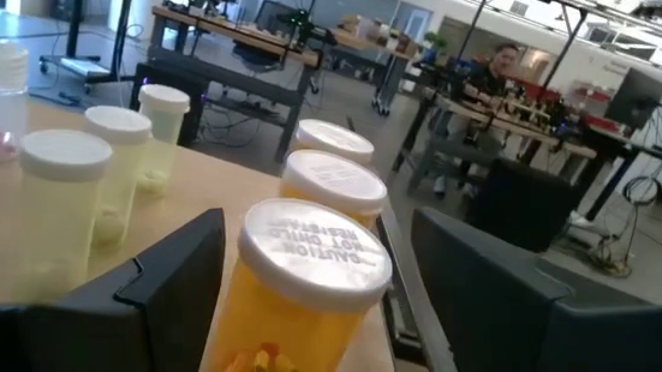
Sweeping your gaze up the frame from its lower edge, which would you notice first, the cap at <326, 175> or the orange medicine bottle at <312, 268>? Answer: the orange medicine bottle
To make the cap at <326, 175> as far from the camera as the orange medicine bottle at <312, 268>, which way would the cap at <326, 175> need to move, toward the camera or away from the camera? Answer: toward the camera
